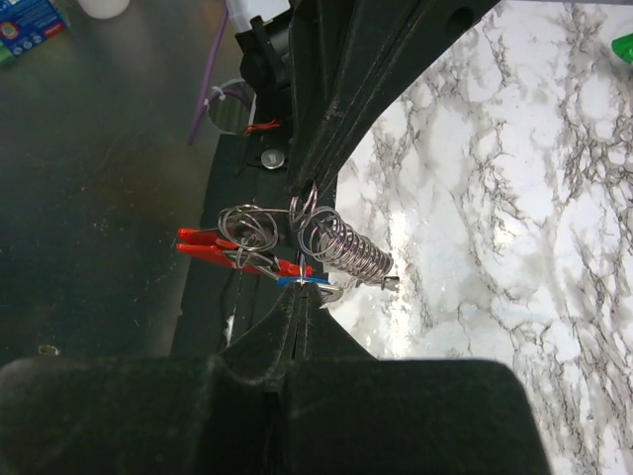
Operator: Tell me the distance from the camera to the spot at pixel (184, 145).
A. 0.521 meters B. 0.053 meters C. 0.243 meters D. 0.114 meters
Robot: A. 0.521 meters
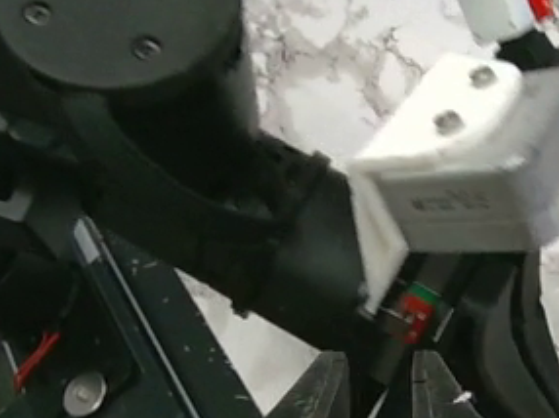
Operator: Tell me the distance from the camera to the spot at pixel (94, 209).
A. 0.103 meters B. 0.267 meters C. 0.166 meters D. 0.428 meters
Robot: B. 0.267 meters
